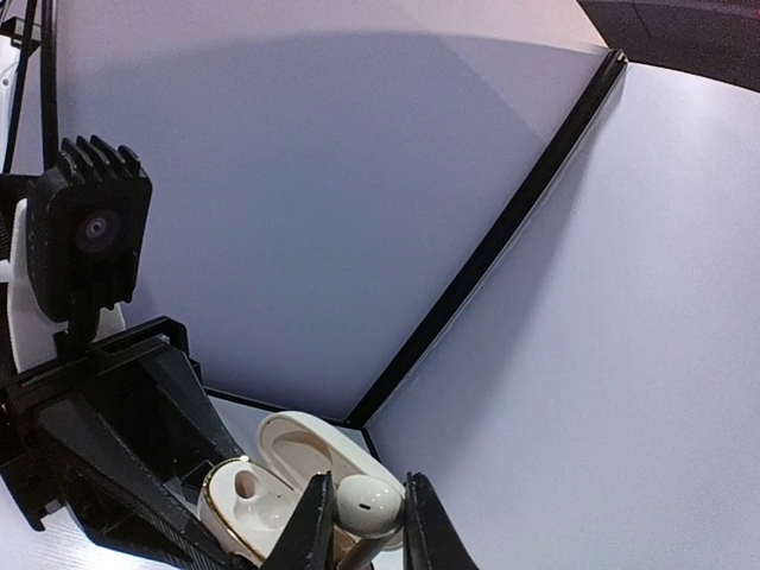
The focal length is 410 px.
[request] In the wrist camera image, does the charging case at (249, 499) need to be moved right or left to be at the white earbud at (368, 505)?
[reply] right
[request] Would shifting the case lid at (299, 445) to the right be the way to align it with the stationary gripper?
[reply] Yes
